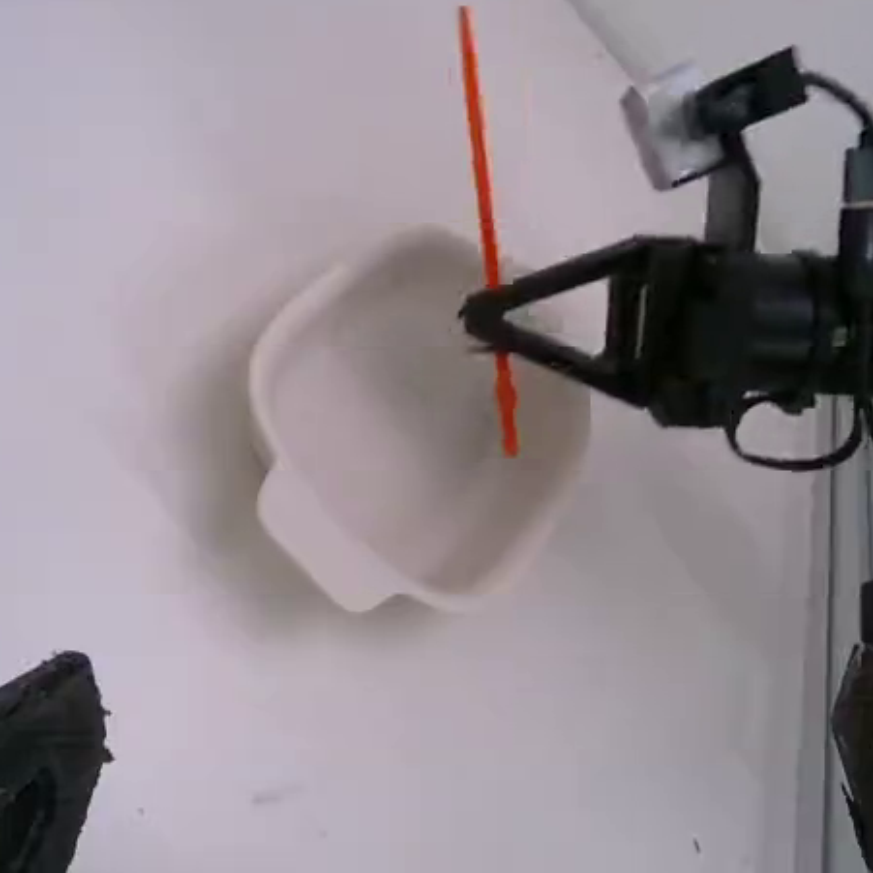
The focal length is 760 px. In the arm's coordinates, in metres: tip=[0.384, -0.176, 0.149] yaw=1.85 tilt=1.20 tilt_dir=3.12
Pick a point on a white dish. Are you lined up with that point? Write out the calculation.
White dish: at (393, 494)
Going straight down, the gripper lands at: (87, 848)
Offset right in the picture ≈ 0.091 m
Offset up in the picture ≈ 0.147 m
Picture right, in the arm's axes = (cos(yaw), sin(yaw)) = (cos(1.85), sin(1.85)) = (-0.276, 0.961)
Picture up, in the arm's axes = (-sin(yaw), cos(yaw)) = (-0.961, -0.276)
Move = offset right * picture right + offset up * picture up = 0.091 * (-0.276, 0.961) + 0.147 * (-0.961, -0.276) = (-0.166, 0.047) m
Goal = tip + move = (0.384, -0.176) + (-0.166, 0.047) = (0.218, -0.129) m
Distance to move = sqrt((-0.166)^2 + 0.047^2) = 0.173 m
Lined up (within 0.02 m)? 0.173 >= 0.02, so no
